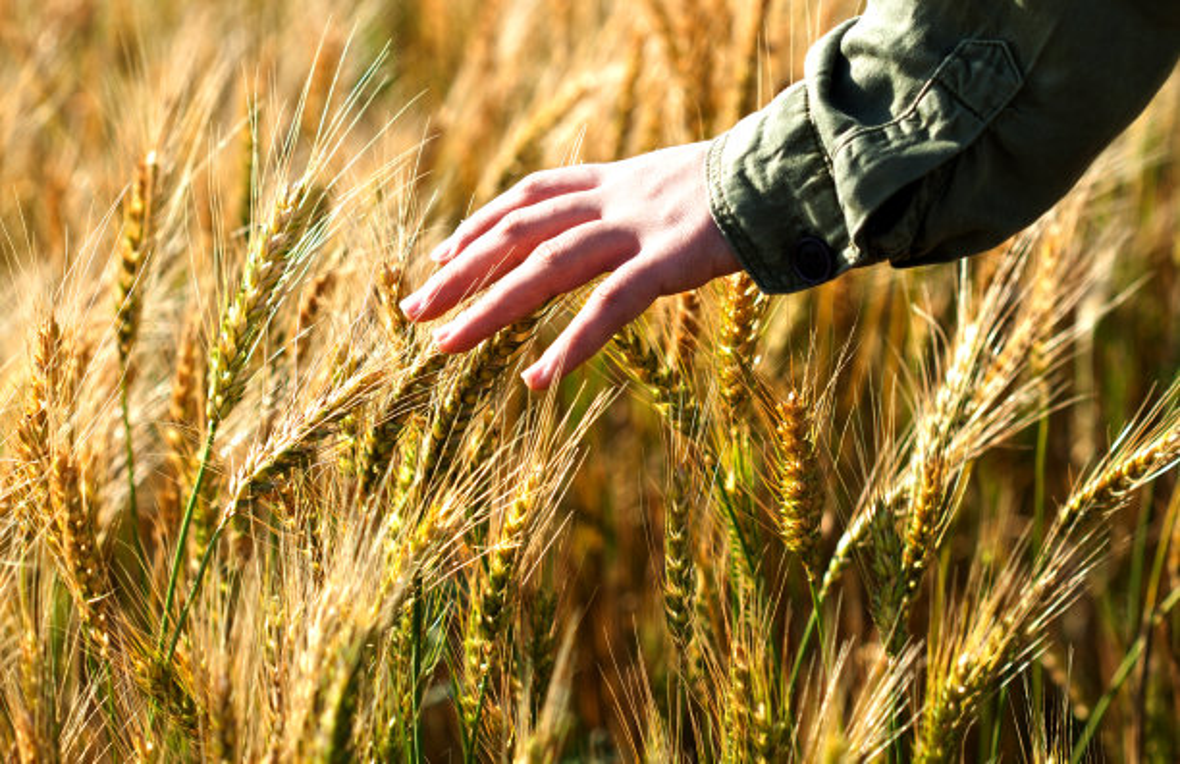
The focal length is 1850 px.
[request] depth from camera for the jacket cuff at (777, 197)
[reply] Approximately 1054 millimetres.
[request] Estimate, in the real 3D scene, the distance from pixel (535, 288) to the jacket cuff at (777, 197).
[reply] Approximately 149 millimetres.
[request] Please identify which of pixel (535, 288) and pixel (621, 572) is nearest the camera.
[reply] Pixel (535, 288).
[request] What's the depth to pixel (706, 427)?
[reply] Approximately 1148 millimetres.
